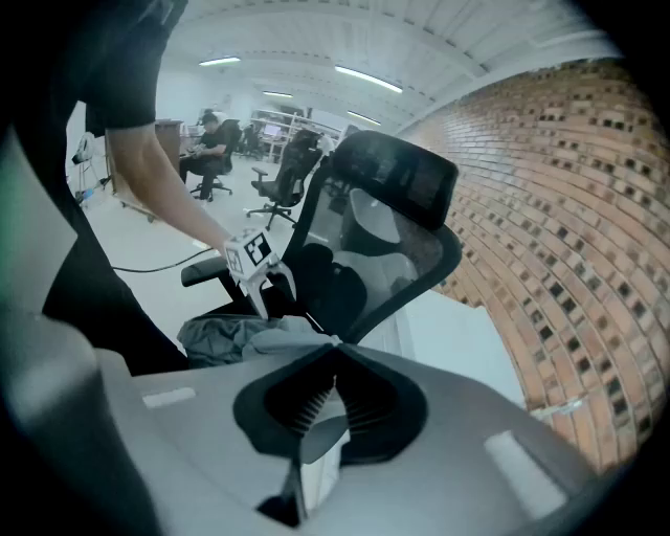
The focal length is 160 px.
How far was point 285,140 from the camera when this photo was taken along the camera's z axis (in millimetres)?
3207

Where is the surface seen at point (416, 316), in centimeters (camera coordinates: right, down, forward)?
(30.4, 19.1, 56.0)

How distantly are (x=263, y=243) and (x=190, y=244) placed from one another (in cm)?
171.0

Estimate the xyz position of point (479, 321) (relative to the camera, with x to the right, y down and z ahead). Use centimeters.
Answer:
(70.6, 27.1, 60.3)

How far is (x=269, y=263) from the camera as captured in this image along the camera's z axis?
0.319m

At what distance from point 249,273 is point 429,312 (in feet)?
2.146

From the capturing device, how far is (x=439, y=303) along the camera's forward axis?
25.21 inches

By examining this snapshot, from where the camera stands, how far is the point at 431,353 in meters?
0.459

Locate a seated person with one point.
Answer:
[215,148]

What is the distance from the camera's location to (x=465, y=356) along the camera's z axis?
45.8cm

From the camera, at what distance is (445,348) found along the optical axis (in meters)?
0.479

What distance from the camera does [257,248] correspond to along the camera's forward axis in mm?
286

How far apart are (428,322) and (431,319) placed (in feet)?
0.087

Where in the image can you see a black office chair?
(377, 231)

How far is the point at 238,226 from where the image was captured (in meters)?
1.940
